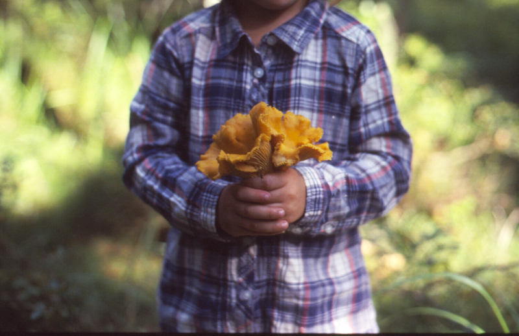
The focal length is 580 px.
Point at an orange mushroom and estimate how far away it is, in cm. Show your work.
Location: (261, 144)
Opposite edges: (200, 156), (321, 133)
Span in the image = √((321 − 200)² + (156 − 133)²) = 123 px
Actual span ≈ 12.5 cm
Depth = focal length × actual span ÷ span in the image = 580 × 12.5 ÷ 123 = 58.9 cm
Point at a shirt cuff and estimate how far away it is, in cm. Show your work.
Location: (311, 202)
Opposite edges: (307, 232), (313, 168)
Span in the image = √((313 − 307)² + (232 − 168)²) = 64 px
Actual span ≈ 7.5 cm
Depth = focal length × actual span ÷ span in the image = 580 × 7.5 ÷ 64 = 68.0 cm
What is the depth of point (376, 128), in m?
0.729
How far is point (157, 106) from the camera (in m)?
0.756
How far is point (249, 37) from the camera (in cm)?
71.9
